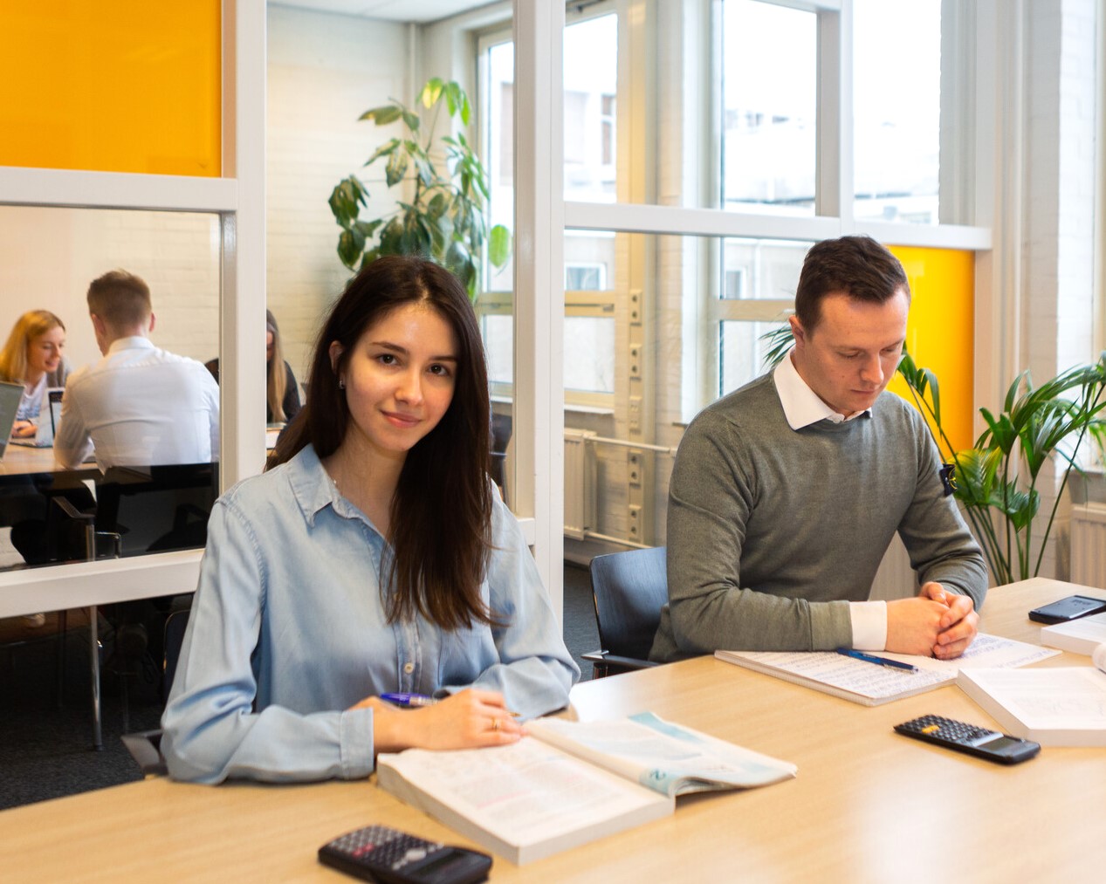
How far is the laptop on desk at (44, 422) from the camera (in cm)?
252.1
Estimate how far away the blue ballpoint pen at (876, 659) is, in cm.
198.2
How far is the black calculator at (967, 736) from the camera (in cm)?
160.1
